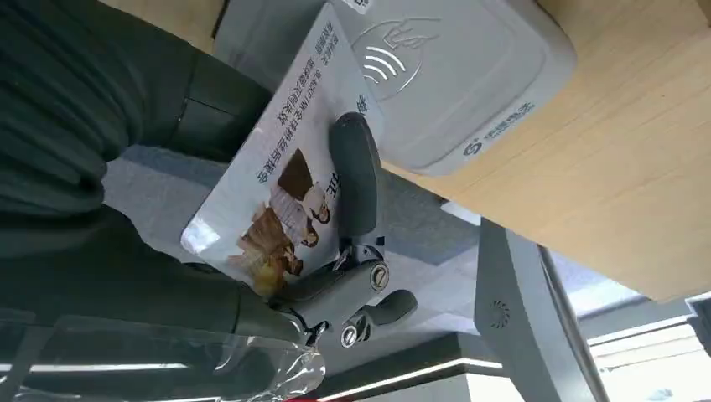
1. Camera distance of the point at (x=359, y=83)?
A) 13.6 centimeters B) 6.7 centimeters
A)
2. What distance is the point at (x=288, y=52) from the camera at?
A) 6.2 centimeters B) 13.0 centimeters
B)
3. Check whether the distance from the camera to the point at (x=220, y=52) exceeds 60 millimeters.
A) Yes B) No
A)
